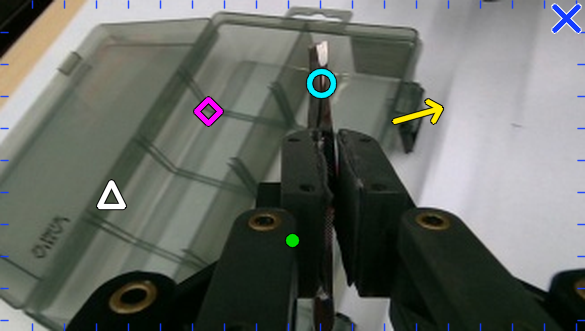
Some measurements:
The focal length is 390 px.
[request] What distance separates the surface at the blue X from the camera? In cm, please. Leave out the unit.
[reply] 22.8
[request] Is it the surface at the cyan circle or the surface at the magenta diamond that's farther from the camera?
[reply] surface at the magenta diamond
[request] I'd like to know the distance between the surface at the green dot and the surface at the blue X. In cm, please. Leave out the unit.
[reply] 25.2
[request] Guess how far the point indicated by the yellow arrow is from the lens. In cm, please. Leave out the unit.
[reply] 22.0
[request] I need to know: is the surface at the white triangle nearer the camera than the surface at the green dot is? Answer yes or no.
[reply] No
